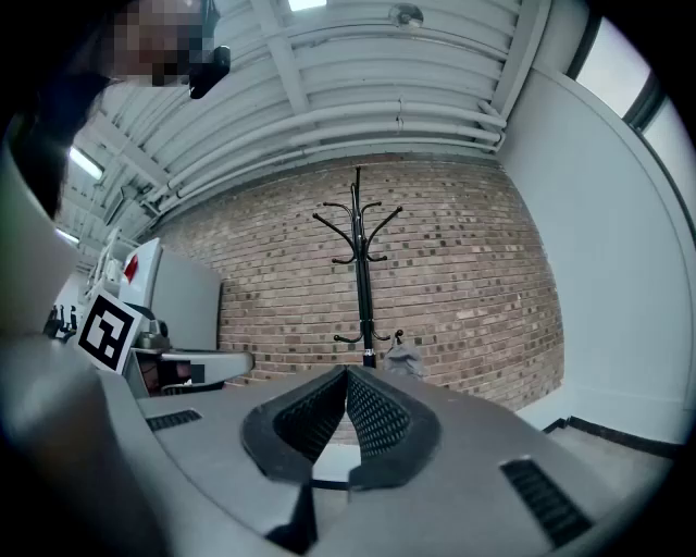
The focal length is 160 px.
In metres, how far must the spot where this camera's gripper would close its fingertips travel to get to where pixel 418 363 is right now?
0.48

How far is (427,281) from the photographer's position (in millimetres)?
938

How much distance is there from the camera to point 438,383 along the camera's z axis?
2.537ft

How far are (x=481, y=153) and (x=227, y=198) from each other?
273.0cm

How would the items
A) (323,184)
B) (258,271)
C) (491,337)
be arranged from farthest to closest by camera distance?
1. (323,184)
2. (258,271)
3. (491,337)

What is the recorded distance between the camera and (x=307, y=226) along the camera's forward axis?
3.710 feet

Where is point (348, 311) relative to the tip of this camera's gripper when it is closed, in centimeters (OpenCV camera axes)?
(0.5, 13.2, 83.4)

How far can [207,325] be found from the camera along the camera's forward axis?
868 millimetres

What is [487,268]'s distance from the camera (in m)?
0.91

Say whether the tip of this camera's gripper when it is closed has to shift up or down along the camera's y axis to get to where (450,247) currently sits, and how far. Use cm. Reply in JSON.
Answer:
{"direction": "up", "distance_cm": 26.9}

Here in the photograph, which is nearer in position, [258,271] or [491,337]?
[491,337]

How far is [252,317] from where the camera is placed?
3.265ft

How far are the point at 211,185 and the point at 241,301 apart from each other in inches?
51.11

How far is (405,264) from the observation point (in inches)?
38.63

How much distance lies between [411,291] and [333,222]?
698 mm

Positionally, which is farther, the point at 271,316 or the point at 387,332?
the point at 271,316

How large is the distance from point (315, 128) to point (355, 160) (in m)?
0.44

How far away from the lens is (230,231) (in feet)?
4.01

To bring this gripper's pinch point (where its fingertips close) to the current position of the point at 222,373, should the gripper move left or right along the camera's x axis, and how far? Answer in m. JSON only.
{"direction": "left", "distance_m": 0.135}

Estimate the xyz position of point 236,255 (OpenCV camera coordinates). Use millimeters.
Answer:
(-888, -196, 1143)

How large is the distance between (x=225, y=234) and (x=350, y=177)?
46.72 inches

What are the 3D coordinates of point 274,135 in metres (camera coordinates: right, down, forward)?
(-0.612, -1.190, 1.022)

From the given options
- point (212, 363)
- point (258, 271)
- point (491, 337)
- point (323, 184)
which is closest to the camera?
point (212, 363)

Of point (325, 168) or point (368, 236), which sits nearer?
point (368, 236)

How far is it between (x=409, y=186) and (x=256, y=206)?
51.18 inches

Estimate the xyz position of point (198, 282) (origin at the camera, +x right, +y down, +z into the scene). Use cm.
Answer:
(-97.4, 1.5, 84.3)

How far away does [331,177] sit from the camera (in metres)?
1.25
